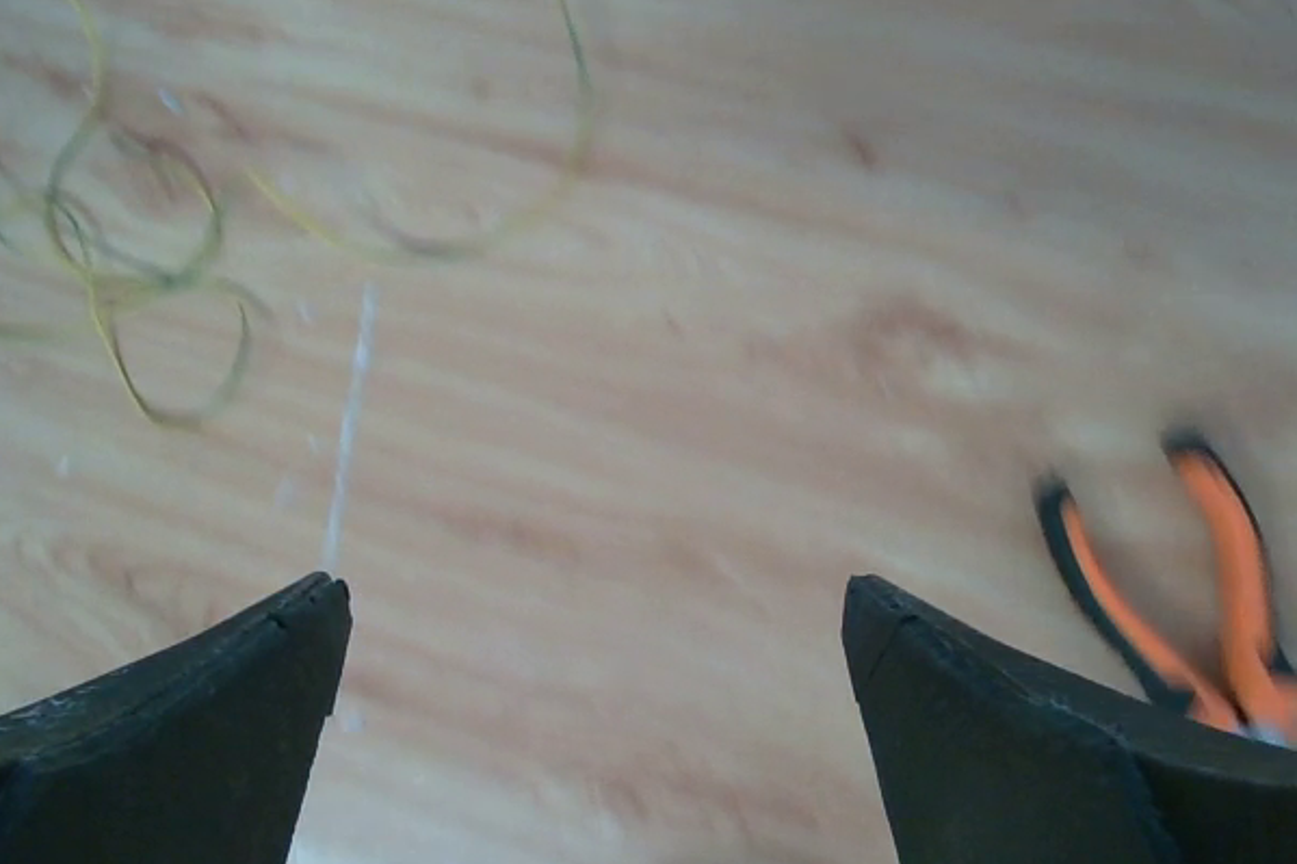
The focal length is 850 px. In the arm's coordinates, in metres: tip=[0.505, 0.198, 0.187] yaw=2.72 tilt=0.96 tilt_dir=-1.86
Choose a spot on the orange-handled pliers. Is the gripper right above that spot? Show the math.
Orange-handled pliers: pixel (1256, 707)
Going straight down, the gripper lands at: (658, 573)
Gap right in the picture ≈ 0.187 m
Gap up in the picture ≈ -0.039 m
Picture right, in the arm's axes = (cos(yaw), sin(yaw)) = (cos(2.72), sin(2.72)) = (-0.912, 0.409)
Picture up, in the arm's axes = (-sin(yaw), cos(yaw)) = (-0.409, -0.912)
Move = gap right * picture right + gap up * picture up = 0.187 * (-0.912, 0.409) + (-0.039) * (-0.409, -0.912) = (-0.155, 0.112) m
Target = tip + move = (0.505, 0.198) + (-0.155, 0.112) = (0.350, 0.310) m
Length of the move = sqrt((-0.155)^2 + 0.112^2) = 0.191 m
Lined up (within 0.02 m)? 0.191 >= 0.02, so no
